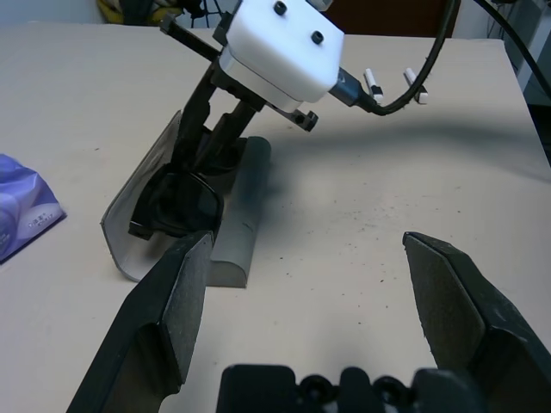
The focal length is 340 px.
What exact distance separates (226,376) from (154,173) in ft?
0.699

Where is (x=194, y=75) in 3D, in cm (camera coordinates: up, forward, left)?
(21.3, 52.7, 13.3)

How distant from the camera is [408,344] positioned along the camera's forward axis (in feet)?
0.584

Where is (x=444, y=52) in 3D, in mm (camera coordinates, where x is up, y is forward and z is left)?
(256, 538, -268)

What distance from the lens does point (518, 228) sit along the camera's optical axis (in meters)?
0.236

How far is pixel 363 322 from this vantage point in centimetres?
19.0

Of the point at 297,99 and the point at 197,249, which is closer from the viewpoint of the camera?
the point at 197,249

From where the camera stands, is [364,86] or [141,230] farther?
[364,86]

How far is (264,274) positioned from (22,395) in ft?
0.469

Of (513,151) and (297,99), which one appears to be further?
(513,151)

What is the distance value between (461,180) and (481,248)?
80mm

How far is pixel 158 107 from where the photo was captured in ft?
1.442

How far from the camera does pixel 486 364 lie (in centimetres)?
7.5

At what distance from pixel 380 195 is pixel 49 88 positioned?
1.783 ft

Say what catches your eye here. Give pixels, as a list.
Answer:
- glasses case (241, 222)

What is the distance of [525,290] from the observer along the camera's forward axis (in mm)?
198

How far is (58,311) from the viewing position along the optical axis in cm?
20.8

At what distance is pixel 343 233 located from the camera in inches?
9.63
